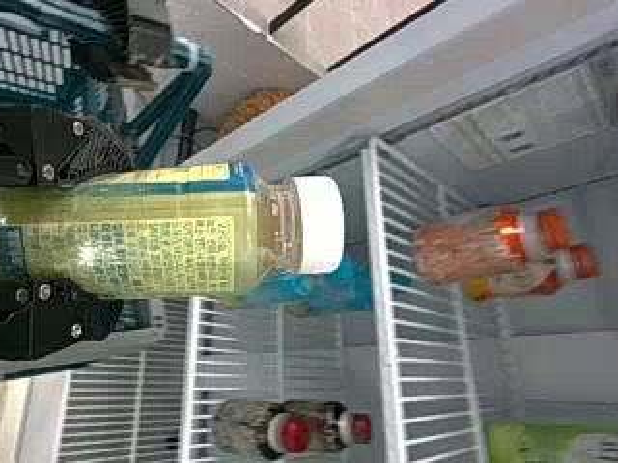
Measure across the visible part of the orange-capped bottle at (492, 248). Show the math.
Real size: about 5.8 cm
Edge pixels: (486, 211), (497, 272)
Size in the image = sqrt((497 - 486)^2 + (272 - 211)^2) = 62 px
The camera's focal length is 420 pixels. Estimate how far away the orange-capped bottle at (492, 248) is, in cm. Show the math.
Distance from the camera = focal length * real size / size in the image = 420 * 5.8 / 62 = 39.3 cm
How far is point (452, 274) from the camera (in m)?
0.415
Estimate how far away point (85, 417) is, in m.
0.885
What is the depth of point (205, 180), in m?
0.155
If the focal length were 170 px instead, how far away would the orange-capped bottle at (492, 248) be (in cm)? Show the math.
Distance from the camera = focal length * real size / size in the image = 170 * 5.8 / 62 = 15.9 cm
